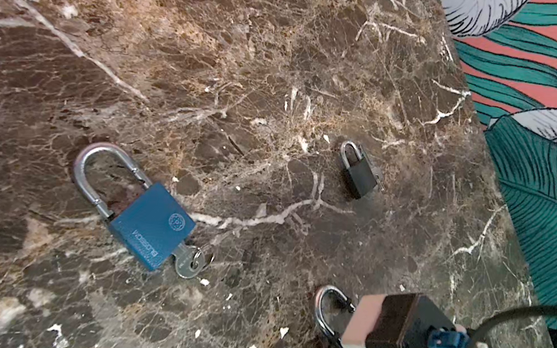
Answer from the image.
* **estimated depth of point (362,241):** 13.5 inches
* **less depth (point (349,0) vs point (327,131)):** point (327,131)
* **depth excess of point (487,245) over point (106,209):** 10.6 inches
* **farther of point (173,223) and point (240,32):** point (240,32)
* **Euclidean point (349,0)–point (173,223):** 12.8 inches
